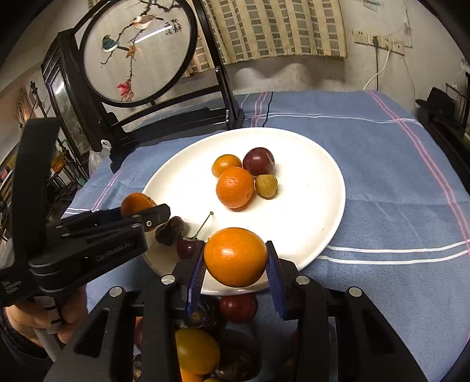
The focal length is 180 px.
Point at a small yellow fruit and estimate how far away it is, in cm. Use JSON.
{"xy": [266, 186], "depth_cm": 19.9}
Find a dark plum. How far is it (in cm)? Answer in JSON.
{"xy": [259, 162], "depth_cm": 21.3}
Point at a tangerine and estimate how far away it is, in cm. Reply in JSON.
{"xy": [235, 187], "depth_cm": 18.5}
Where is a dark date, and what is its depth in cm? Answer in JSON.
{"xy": [169, 230], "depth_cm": 18.1}
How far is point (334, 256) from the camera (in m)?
0.15
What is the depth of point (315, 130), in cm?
29.9
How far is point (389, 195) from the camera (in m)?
0.17
